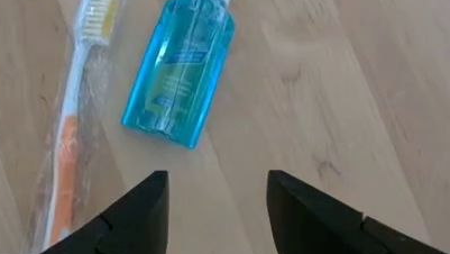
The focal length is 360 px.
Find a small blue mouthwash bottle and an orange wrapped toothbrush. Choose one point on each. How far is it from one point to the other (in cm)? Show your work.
Small blue mouthwash bottle: pixel (181, 57), depth ~ 16.0 cm
Orange wrapped toothbrush: pixel (74, 109), depth ~ 16.7 cm
Difference across the image ~ 5.4 cm
Depth difference = 16.7 - 16.0 = 0.7 cm
Straight-line distance = sqrt(difference across the image**2 + depth difference**2) = sqrt(5.4**2 + 0.7**2) = 5.4 cm
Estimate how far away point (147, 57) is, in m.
0.164
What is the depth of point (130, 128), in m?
0.171
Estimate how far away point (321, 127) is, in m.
0.186
